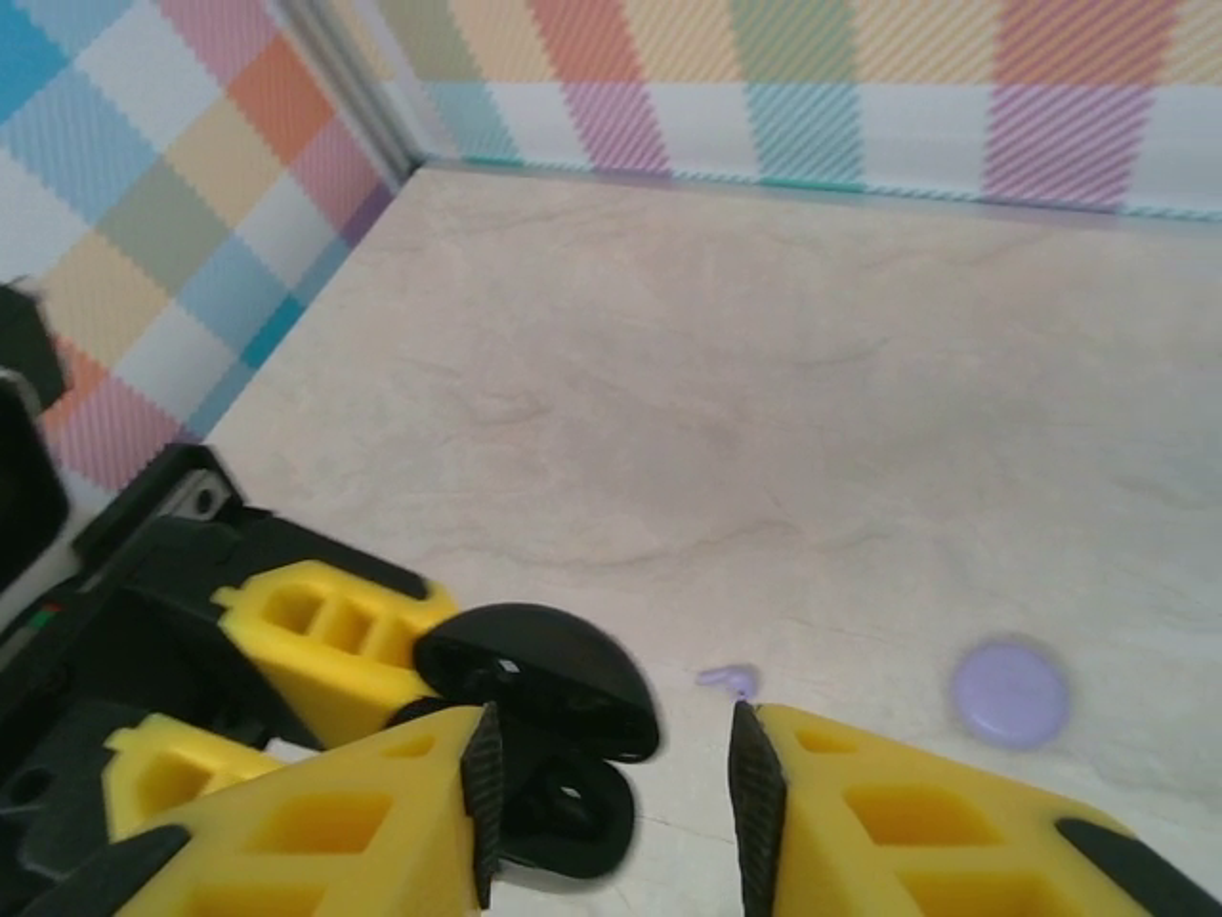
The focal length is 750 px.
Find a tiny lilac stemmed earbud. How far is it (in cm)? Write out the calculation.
Pixel: (730, 677)
Opposite edges: (697, 682), (758, 682)
Apparent size = 758 - 697 = 61 px
Real size ~ 3.5 cm
Depth = focal length * real size / apparent size = 750 * 3.5 / 61 = 43.0 cm
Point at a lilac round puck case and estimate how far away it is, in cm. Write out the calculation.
Pixel: (1007, 688)
Opposite edges: (989, 739), (1034, 649)
Apparent size = sqrt((1034 - 989)**2 + (739 - 649)**2) = 101 px
Real size ~ 4.9 cm
Depth = focal length * real size / apparent size = 750 * 4.9 / 101 = 36.4 cm
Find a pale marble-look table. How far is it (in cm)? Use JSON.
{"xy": [802, 381], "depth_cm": 50.4}
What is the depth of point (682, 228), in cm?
62.3
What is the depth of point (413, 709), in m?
0.134
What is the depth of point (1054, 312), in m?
0.469
